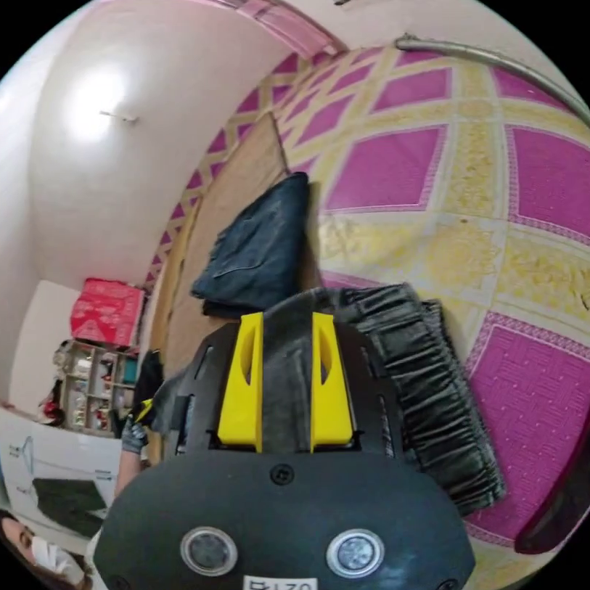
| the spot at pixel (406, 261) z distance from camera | 19 cm |
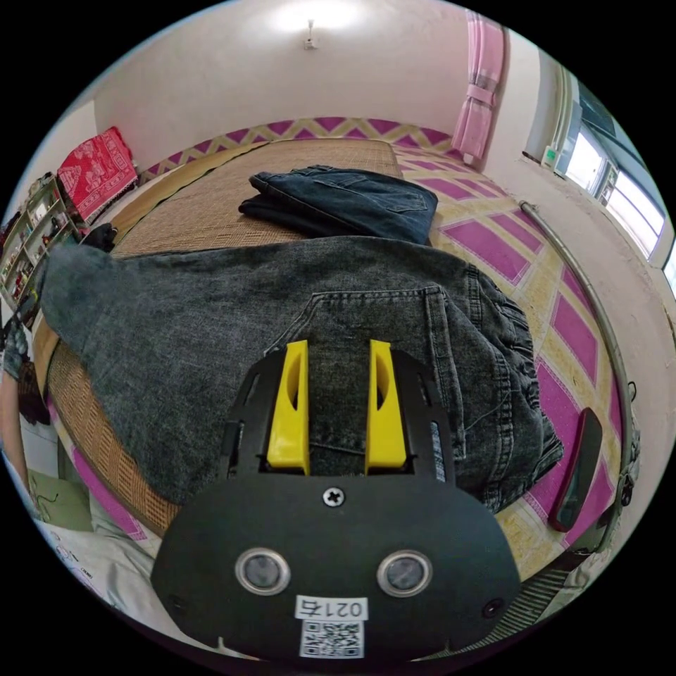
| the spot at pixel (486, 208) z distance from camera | 40 cm |
